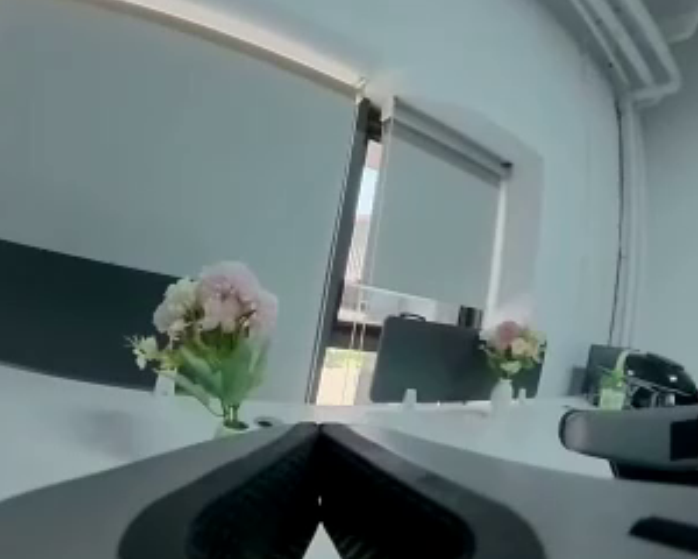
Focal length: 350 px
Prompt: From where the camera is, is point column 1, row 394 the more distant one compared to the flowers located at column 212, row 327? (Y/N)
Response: Y.

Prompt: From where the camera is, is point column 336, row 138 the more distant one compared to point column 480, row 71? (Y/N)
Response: N.

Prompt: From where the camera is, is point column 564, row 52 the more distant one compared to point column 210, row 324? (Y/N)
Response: Y.

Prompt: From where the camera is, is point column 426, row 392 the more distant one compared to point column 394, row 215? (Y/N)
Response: N.

